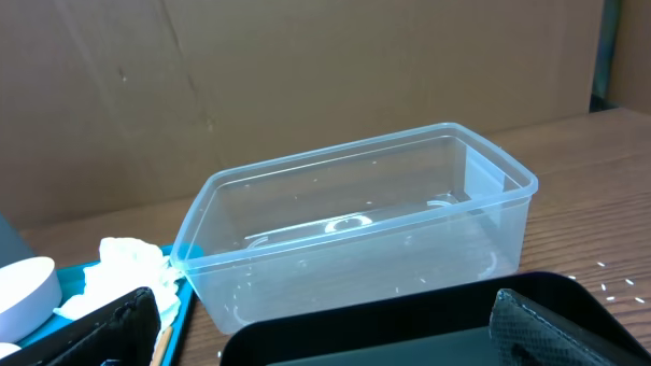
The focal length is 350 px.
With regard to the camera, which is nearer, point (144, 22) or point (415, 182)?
point (415, 182)

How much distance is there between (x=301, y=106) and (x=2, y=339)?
467mm

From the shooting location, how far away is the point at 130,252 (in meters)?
0.408

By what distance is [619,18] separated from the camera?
557 mm

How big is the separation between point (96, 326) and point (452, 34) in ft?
1.953

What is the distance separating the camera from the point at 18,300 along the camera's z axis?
0.351 m

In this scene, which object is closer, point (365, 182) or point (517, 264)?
point (517, 264)

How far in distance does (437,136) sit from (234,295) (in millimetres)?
296

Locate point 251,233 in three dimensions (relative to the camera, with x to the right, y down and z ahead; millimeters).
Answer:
(-100, 67, 470)

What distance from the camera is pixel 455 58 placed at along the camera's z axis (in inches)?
22.12

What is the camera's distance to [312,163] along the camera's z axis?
43.6 cm

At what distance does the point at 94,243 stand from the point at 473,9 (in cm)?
69.9

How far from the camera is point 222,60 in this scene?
0.542 m

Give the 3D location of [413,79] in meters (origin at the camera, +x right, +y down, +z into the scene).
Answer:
(0.145, -0.171, 0.574)

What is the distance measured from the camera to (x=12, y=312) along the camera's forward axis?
34.7cm

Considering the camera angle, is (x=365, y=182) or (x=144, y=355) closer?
(x=144, y=355)

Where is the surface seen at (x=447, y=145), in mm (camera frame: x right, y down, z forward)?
(151, -46, 433)

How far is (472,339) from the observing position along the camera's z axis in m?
0.273

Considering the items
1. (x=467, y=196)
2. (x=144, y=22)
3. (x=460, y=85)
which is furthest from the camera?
(x=460, y=85)

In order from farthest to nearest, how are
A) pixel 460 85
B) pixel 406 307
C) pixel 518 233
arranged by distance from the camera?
pixel 460 85
pixel 518 233
pixel 406 307

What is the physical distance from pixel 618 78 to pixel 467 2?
308mm

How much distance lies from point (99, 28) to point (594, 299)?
0.665m

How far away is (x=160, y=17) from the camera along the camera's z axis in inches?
20.03
